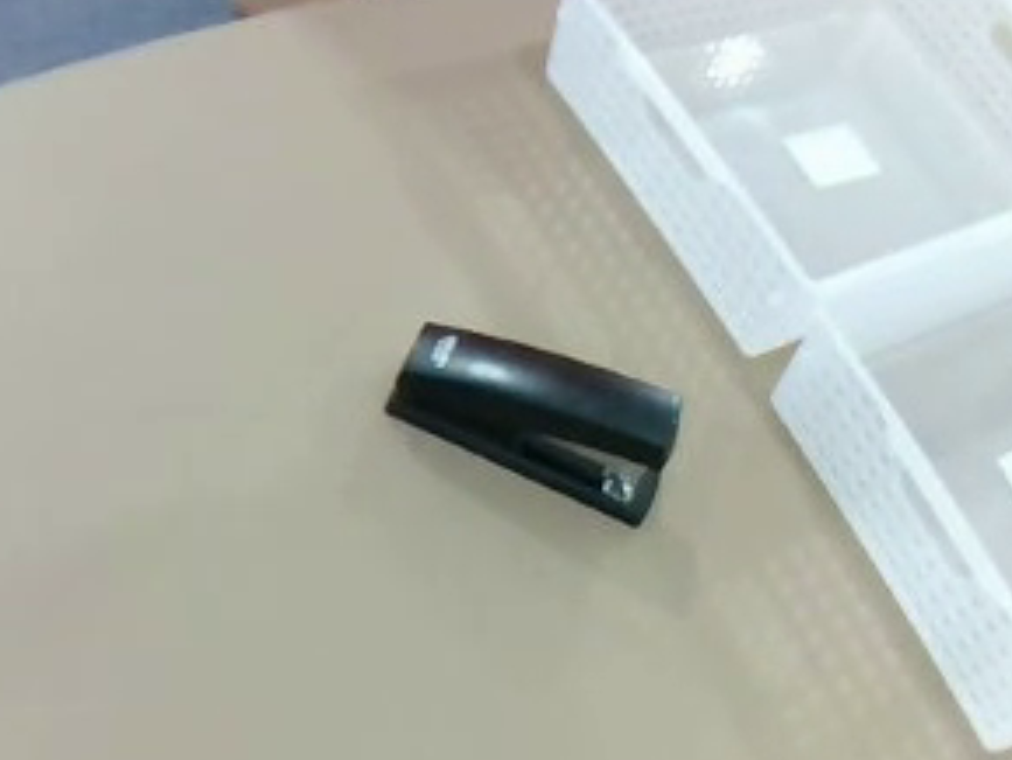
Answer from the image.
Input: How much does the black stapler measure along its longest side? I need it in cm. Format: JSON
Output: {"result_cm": 11.0}
